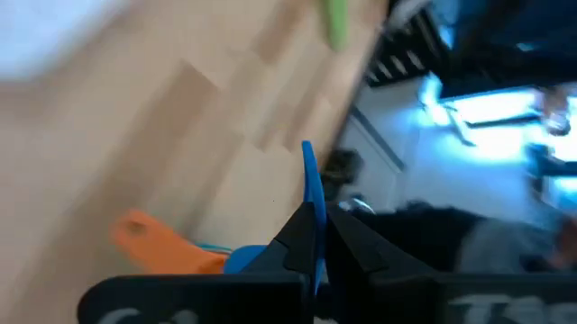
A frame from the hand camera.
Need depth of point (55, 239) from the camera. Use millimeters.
roughly 221 mm

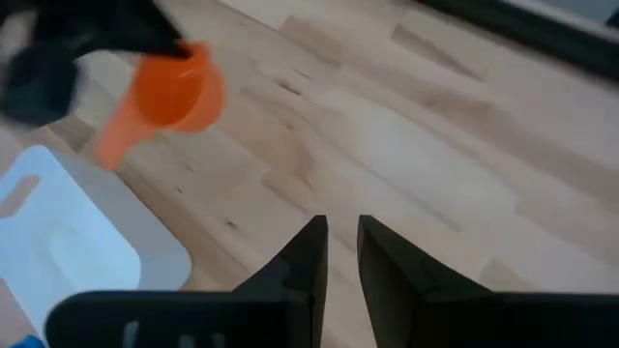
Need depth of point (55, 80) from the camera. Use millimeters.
roughly 160 mm

